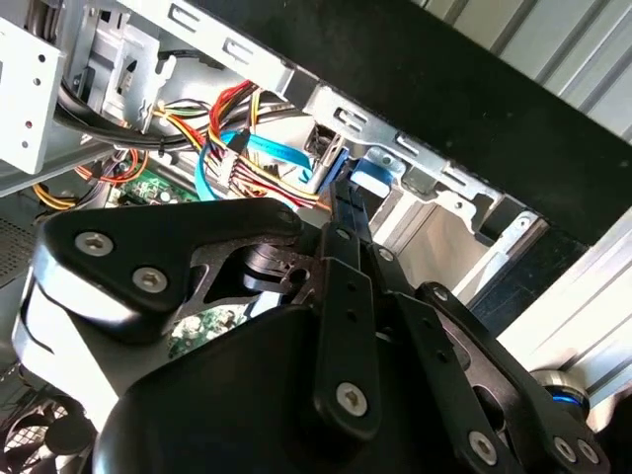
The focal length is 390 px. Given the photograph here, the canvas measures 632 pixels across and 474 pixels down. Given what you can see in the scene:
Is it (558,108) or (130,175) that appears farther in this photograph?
(130,175)

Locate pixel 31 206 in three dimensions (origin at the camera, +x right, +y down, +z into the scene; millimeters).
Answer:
(-264, -26, 359)

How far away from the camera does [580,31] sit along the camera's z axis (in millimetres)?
267

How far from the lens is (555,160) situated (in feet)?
0.449

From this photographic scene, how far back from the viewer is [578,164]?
136mm

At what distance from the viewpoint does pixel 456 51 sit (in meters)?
0.127

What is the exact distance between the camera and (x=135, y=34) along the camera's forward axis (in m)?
0.245

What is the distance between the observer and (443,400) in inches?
2.86

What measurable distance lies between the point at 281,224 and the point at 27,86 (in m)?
0.137

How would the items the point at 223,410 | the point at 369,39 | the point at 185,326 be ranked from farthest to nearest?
the point at 185,326 > the point at 369,39 > the point at 223,410

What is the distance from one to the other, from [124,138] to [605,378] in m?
0.477

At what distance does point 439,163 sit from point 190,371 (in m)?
0.118

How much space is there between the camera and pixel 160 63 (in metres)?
0.253

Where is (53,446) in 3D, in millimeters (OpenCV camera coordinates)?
(-222, 180, 328)

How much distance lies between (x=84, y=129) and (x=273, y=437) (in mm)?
236

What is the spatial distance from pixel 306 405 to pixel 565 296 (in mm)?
368

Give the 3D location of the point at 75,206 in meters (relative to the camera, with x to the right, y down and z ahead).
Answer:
(-0.207, -0.024, 0.336)

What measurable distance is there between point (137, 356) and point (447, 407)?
58 millimetres

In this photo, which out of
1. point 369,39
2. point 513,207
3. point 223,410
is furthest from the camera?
point 513,207

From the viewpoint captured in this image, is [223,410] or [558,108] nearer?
[223,410]

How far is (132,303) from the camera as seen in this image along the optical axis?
69 millimetres

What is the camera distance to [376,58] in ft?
0.428

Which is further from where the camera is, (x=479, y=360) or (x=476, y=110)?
(x=476, y=110)
